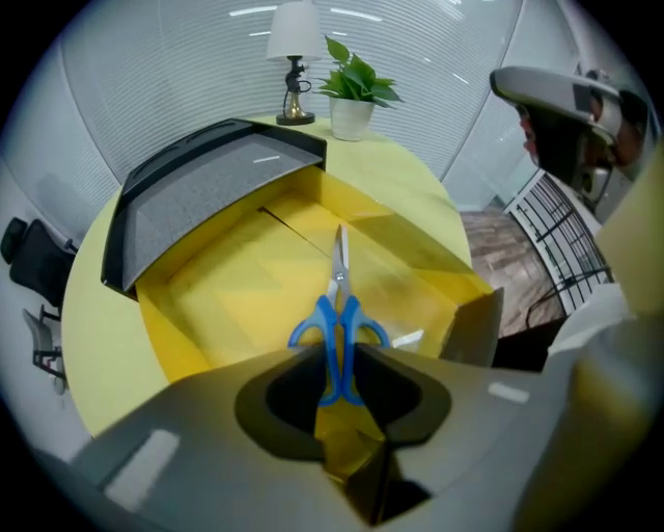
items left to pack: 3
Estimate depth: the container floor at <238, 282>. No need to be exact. Maybe 124 millimeters.
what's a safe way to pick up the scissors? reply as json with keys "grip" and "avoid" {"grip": "handles", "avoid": "blades"}
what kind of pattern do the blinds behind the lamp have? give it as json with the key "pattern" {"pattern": "thin horizontal lines"}
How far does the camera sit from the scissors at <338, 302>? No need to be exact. Depth: 128 millimeters.
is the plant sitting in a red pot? no, the pot is white
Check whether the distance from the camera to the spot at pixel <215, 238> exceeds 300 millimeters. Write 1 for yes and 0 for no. 0
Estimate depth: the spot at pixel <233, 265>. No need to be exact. Approximately 131 millimeters.
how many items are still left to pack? 3 items
